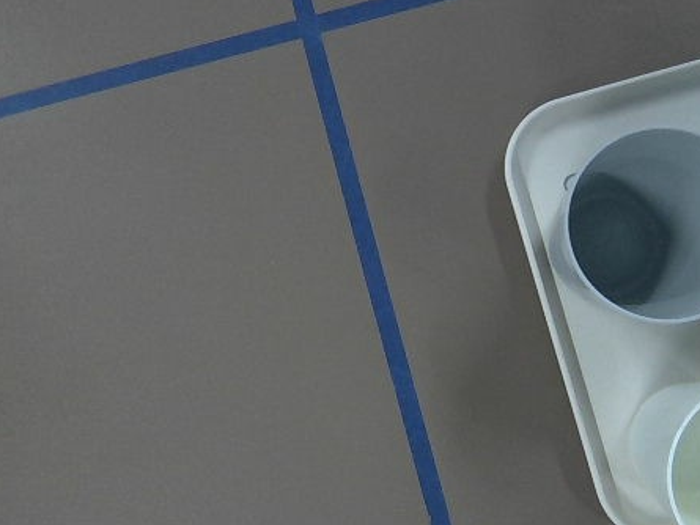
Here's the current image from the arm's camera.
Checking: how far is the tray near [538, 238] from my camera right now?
358 millimeters.

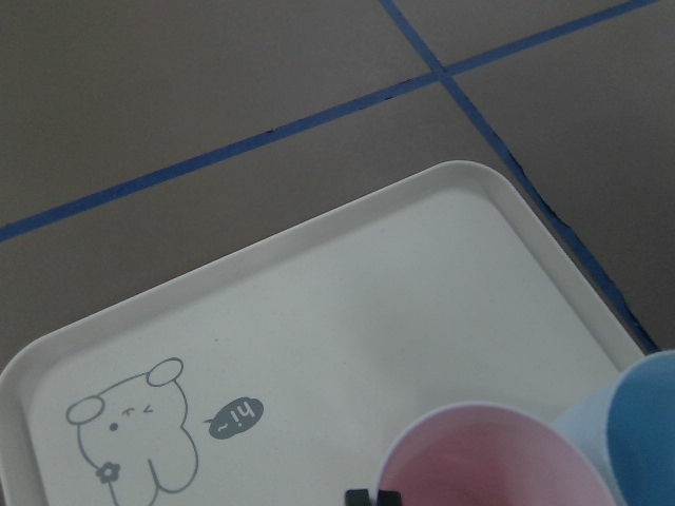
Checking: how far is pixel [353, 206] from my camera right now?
298 millimeters.

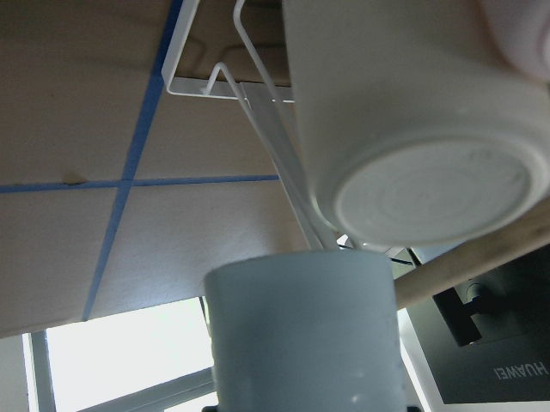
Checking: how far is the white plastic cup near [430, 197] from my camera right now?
94 millimeters.

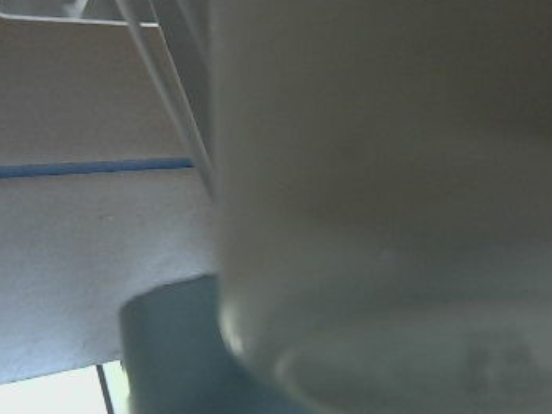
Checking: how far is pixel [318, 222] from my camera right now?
64 millimeters.

